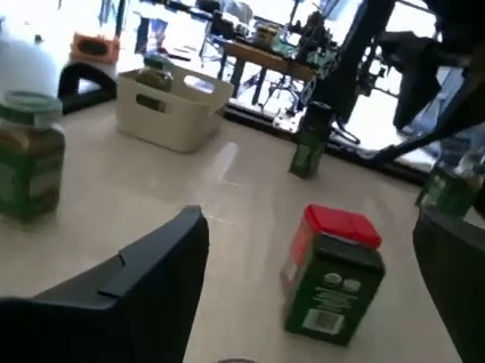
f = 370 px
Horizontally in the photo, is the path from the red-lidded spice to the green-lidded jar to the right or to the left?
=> left
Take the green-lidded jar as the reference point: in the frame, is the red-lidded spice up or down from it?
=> down
